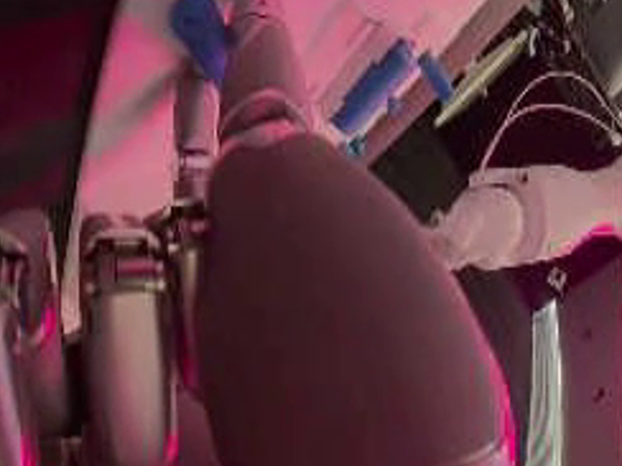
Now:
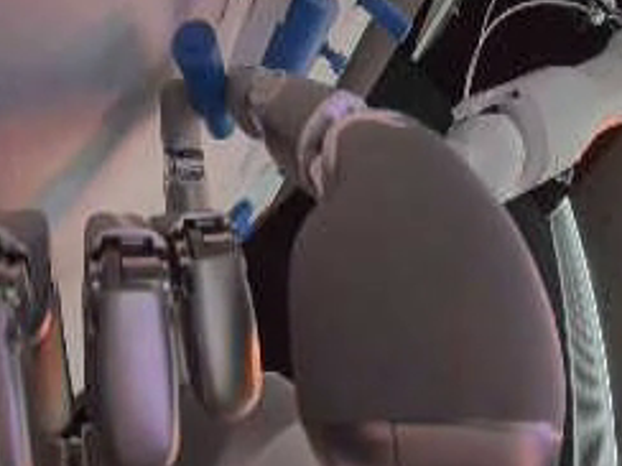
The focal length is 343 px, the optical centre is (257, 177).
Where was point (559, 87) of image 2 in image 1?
[564, 184]
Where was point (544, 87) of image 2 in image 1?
[550, 181]
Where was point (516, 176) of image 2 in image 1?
[510, 249]
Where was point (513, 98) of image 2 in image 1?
[522, 181]
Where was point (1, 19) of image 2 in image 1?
out of view
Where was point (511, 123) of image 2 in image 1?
[516, 202]
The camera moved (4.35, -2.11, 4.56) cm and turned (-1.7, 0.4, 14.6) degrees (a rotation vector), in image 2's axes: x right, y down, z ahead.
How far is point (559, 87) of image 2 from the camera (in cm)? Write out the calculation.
In image 1: (564, 184)
Lens distortion: too large to triangulate
Estimated depth ≈ 32.8 cm
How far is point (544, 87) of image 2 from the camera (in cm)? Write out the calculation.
In image 1: (550, 181)
Lens distortion: too large to triangulate
Estimated depth ≈ 33.4 cm
